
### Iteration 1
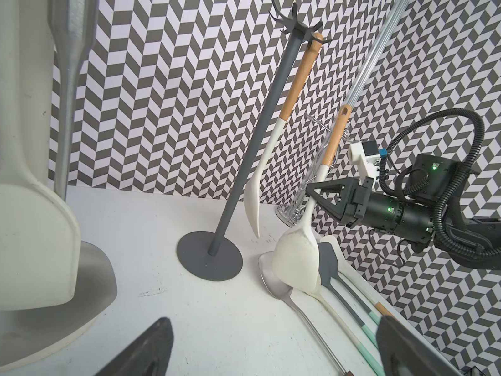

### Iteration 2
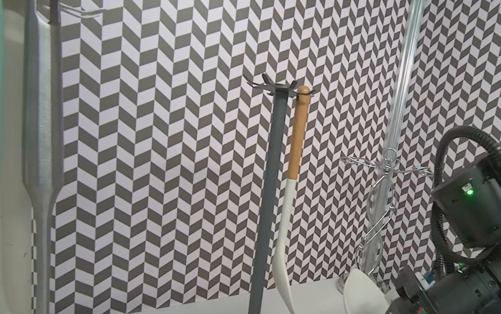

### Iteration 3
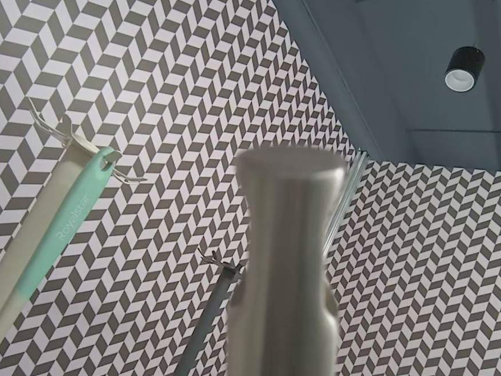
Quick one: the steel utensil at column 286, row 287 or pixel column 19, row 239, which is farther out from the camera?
Pixel column 19, row 239
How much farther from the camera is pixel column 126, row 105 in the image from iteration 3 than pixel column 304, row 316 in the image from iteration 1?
24.9 centimeters
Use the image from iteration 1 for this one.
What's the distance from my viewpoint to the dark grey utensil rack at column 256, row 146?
About 36.8 centimeters
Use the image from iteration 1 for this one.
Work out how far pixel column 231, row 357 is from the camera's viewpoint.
About 28.7 centimeters
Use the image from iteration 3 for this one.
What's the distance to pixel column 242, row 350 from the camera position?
About 6.1 centimeters
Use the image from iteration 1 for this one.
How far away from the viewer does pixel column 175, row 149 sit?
About 54.8 centimeters
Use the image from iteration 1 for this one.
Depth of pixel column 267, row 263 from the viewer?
About 44.9 centimeters
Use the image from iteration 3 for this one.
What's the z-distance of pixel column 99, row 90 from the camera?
About 60.8 centimeters
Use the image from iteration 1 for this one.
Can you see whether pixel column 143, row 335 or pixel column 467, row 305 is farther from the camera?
Pixel column 467, row 305
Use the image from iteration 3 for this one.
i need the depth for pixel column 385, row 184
About 107.3 centimeters
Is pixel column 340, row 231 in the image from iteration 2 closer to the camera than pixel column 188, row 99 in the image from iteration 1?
No
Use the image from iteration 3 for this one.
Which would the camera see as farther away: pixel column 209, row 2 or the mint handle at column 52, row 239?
Pixel column 209, row 2
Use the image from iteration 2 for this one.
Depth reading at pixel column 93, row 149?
About 56.6 centimeters
